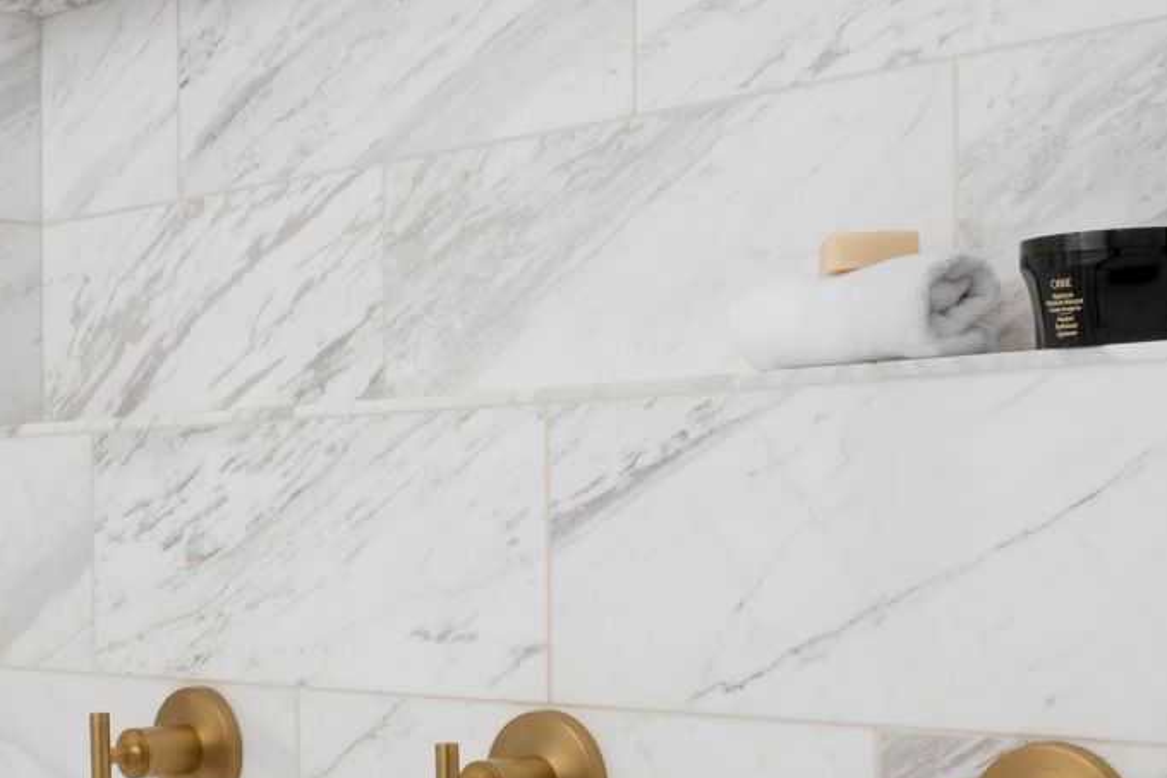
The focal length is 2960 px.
> the depth at the folded towel located at (869, 315)? [m] Use a full sentence.
The z-distance from the camera to the folded towel located at (869, 315) is 1.40 metres.
> Does the rectangular white marble tile located at (908, 552) sit beyond the 0.8 metres mark from the camera?
yes
> Between the black jar located at (1119, 285) and the spot at pixel (108, 577), which is nearer the lens? Use a full sentence.
Of the two, the spot at pixel (108, 577) and the black jar located at (1119, 285), the one nearest the camera is the black jar located at (1119, 285).
> Along the viewing direction, how far away is the black jar lid located at (1123, 239)? [m] Use a full sentence.
The distance from the camera to the black jar lid located at (1123, 239) is 1.33 metres.
> Estimate depth: the spot at pixel (814, 194). [m] Use a full sentence.
Judging by eye, the spot at pixel (814, 194) is 1.52 metres from the camera.
> What's the camera depth reading for the spot at pixel (805, 45)? [m] Use a full sentence.
Judging by eye, the spot at pixel (805, 45) is 1.52 metres from the camera.
